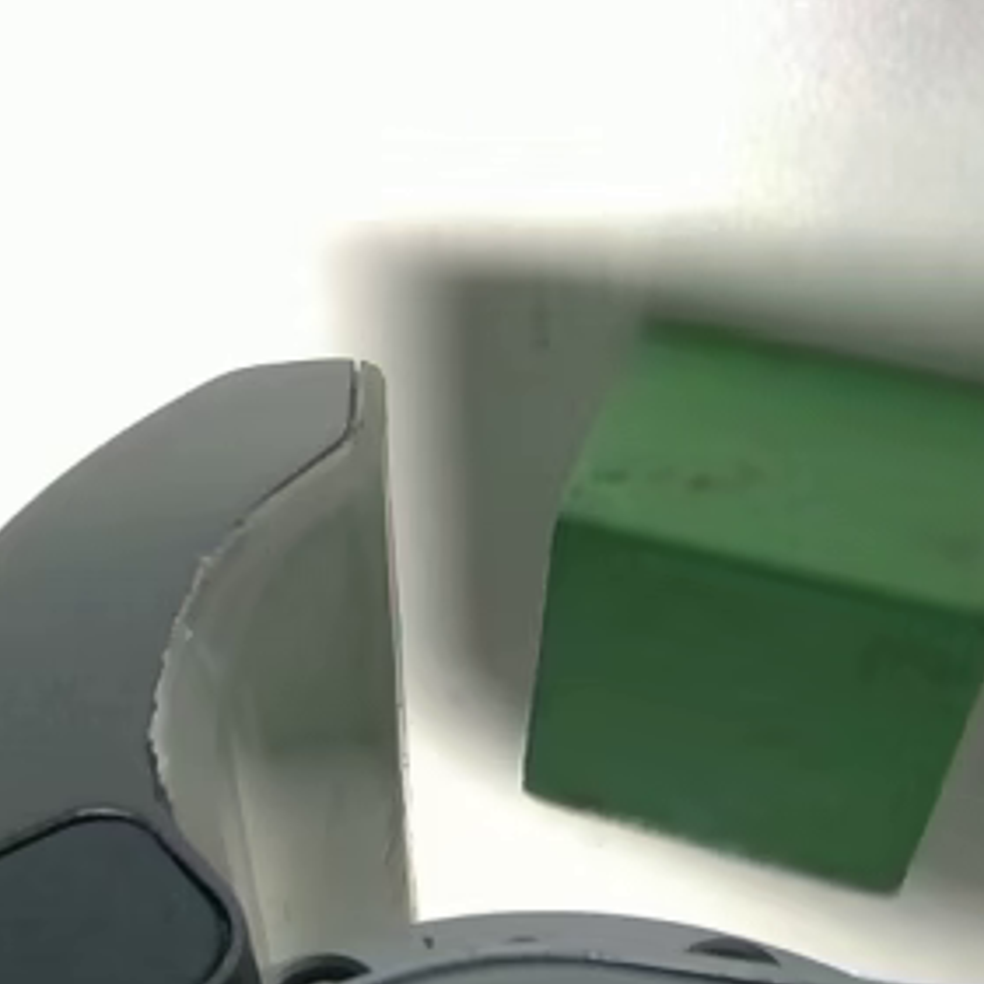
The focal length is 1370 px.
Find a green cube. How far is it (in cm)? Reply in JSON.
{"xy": [782, 537], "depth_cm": 12.6}
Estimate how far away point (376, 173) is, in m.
0.157
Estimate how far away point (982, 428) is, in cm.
14.1
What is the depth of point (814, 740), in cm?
13.1
